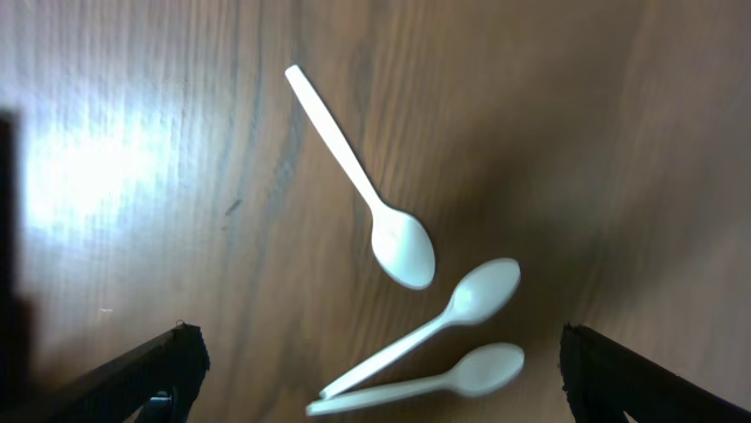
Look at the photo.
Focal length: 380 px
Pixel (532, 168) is 0.0 centimeters above the tabletop.
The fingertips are 15.8 centimeters off the tabletop.
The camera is 24.4 centimeters above the tabletop.
